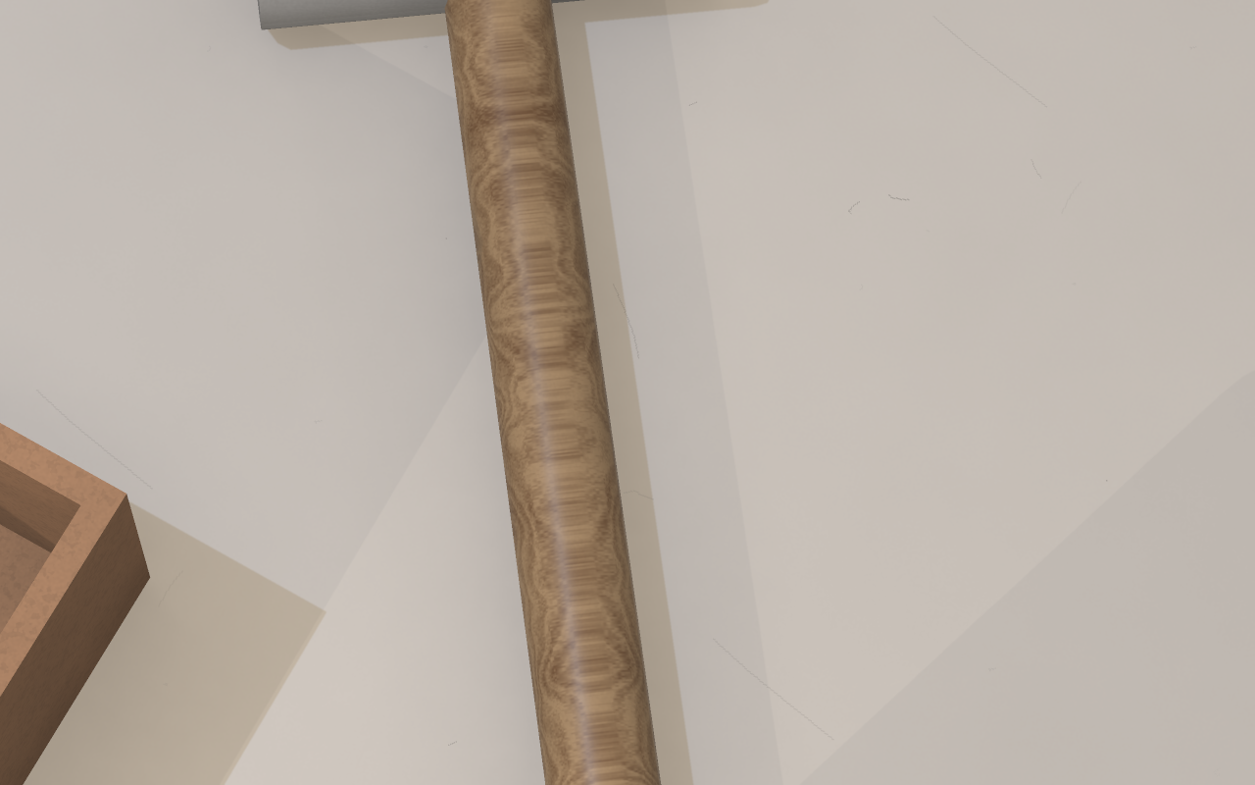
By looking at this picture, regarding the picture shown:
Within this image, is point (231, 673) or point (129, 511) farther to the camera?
point (231, 673)

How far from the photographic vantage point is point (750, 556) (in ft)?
2.28

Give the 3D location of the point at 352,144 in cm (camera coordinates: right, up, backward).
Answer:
(-6.4, 5.8, -71.3)

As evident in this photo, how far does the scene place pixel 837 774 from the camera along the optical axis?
68.1 cm

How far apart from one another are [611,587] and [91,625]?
11.1 centimetres

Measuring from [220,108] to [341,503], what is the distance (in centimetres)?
9.9

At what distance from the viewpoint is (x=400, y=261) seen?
706mm

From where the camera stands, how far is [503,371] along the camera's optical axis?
26.78 inches

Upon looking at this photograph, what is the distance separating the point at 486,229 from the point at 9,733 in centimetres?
15.7

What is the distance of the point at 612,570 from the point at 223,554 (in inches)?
3.49

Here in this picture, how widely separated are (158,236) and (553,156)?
0.306 ft

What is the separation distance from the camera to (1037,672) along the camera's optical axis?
0.69 meters

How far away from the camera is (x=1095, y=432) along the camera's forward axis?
2.326 feet

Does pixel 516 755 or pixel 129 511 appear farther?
pixel 516 755

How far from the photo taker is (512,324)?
2.230ft

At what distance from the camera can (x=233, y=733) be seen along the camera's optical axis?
672mm

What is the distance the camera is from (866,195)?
721mm

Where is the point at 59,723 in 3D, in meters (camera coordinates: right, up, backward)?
(-0.124, -0.072, -0.667)

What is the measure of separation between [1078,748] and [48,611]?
9.25 inches

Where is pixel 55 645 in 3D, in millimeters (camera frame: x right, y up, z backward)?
(-116, -51, -619)
